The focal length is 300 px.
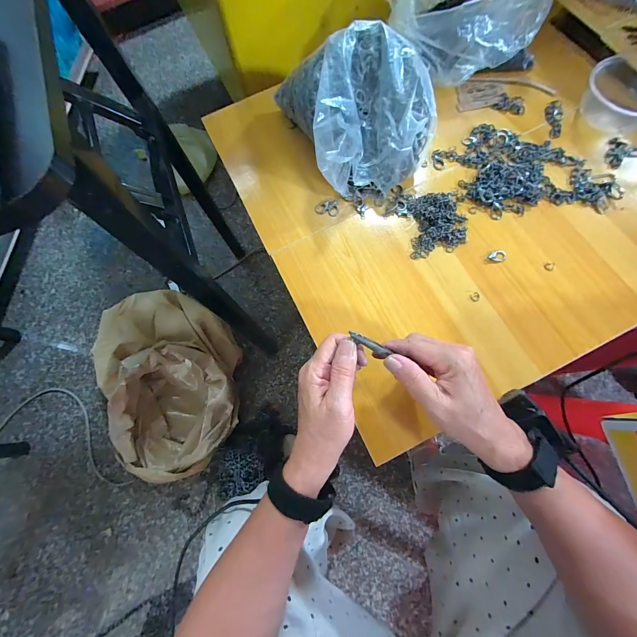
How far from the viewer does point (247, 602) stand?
10.02 inches

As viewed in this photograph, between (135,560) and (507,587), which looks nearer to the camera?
(507,587)

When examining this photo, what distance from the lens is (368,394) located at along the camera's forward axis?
1.130 ft

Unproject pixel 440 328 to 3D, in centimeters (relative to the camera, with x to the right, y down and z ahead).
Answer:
(14.9, 1.2, 36.5)

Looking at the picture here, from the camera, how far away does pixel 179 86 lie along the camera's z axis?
1278mm

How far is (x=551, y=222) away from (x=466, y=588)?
49.6 centimetres

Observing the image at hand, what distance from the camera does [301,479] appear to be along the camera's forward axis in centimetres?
25.5

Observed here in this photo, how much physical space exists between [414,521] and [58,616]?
90.2 centimetres

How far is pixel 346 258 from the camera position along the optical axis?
39.9 centimetres

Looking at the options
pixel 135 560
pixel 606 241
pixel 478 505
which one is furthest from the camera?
pixel 135 560

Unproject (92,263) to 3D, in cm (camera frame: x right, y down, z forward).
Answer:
(-76.0, -18.5, 100.3)

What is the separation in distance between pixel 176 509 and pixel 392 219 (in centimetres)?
87.6

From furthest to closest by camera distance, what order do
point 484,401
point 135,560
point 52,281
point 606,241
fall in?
point 52,281 > point 135,560 > point 606,241 > point 484,401

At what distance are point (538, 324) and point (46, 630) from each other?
48.82 inches

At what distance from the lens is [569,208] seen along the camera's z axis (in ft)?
1.313

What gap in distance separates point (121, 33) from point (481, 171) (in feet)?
5.632

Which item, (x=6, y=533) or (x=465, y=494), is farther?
(x=6, y=533)

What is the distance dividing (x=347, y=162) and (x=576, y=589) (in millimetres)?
485

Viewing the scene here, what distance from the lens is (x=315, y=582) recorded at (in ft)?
1.218

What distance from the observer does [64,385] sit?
0.891 meters

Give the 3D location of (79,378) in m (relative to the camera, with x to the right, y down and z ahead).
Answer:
(-0.724, 0.180, 0.900)

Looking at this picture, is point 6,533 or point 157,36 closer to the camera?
point 6,533

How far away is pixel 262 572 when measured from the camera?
25.6 cm
